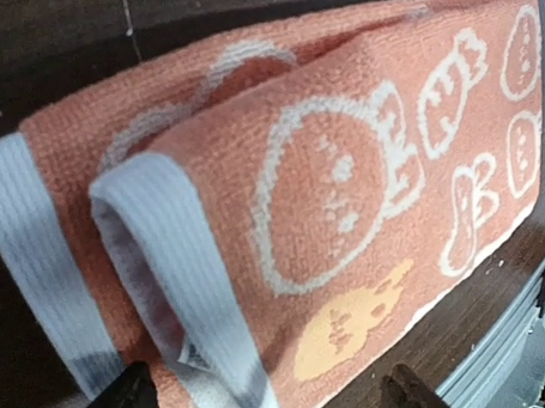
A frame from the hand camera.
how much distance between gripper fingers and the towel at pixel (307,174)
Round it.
5 centimeters
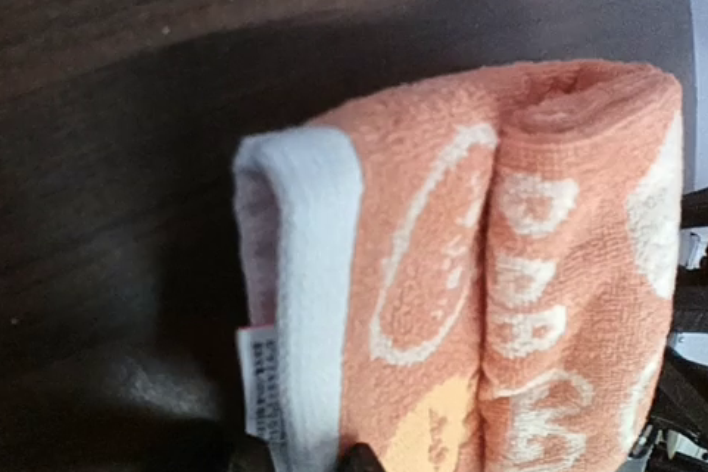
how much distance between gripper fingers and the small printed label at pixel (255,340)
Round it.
4 centimeters
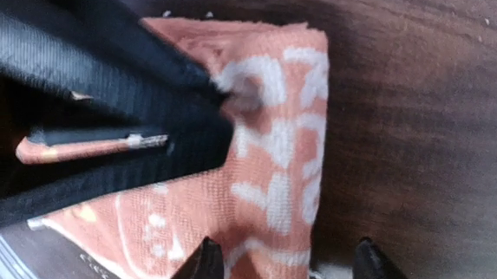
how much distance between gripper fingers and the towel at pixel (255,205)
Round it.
3 centimeters
